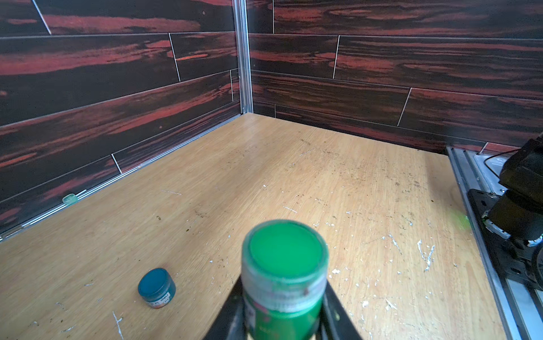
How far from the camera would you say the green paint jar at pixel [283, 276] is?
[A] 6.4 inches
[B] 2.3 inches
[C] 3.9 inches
B
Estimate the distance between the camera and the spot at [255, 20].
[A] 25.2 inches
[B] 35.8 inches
A
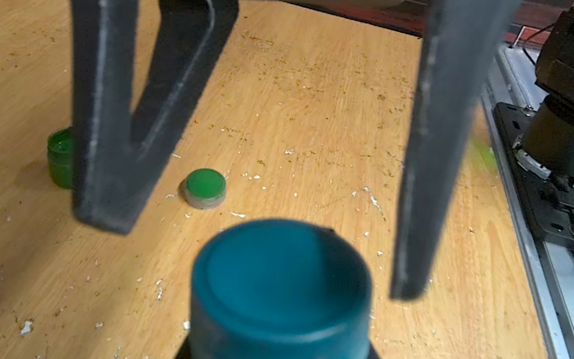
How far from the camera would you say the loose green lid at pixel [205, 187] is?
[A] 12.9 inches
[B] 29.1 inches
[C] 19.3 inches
A
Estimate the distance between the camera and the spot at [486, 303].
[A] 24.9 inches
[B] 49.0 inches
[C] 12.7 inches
C
